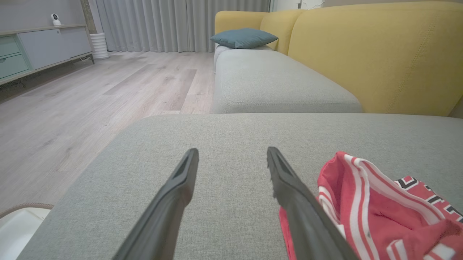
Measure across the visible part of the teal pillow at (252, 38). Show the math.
True size: about 65.1 cm
Endpoints: (209, 38), (277, 38)
Size in the image = 277 - 209 = 68 px
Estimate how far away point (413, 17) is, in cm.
52.0
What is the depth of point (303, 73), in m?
0.846
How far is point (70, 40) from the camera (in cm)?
196.9
